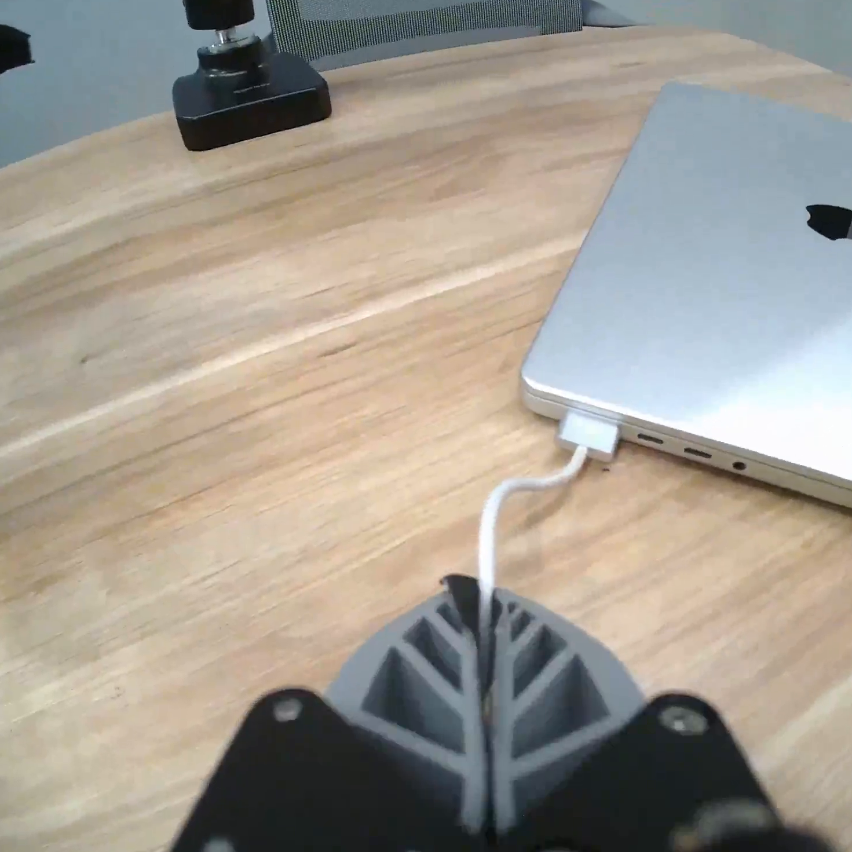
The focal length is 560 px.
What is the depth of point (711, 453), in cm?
16.9
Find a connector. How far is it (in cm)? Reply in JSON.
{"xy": [595, 434], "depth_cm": 17.1}
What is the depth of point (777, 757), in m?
0.12
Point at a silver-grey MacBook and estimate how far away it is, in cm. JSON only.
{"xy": [805, 302], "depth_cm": 20.5}
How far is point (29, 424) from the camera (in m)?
0.19
